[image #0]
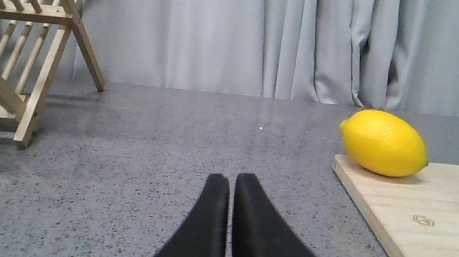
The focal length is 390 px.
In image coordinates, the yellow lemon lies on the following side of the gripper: right.
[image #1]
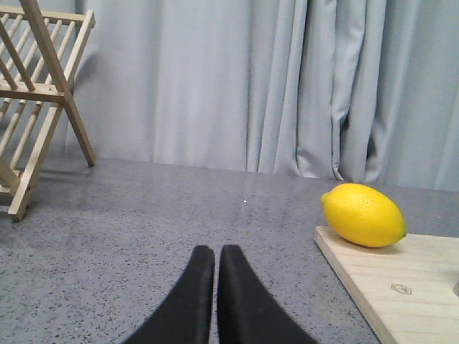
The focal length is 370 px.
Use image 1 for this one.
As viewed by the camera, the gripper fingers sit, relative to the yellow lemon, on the left.
